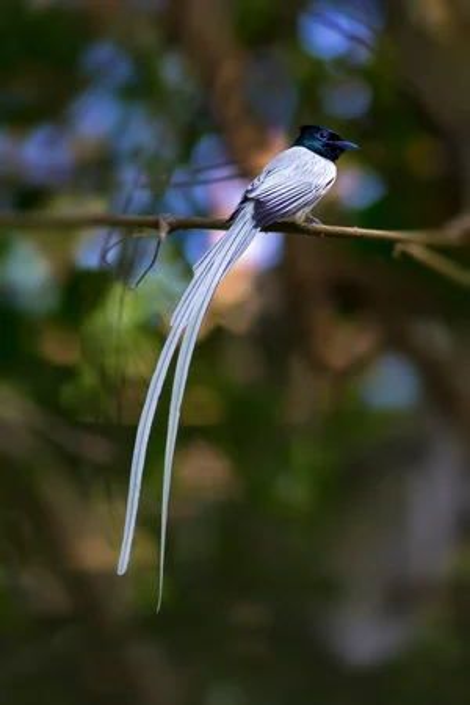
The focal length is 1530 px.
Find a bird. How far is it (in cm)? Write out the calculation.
Position in the image: (249, 215)
Edge pixels: (118, 572), (310, 126)
Size in pixels = sqrt((310 - 118)^2 + (572 - 126)^2) = 486 px
Physical size: about 35.5 cm
Depth = focal length * physical size / size in pixels = 1530 * 35.5 / 486 = 111.8 cm
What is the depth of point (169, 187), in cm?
156.7
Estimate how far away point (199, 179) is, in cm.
153.6
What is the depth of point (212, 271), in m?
1.06
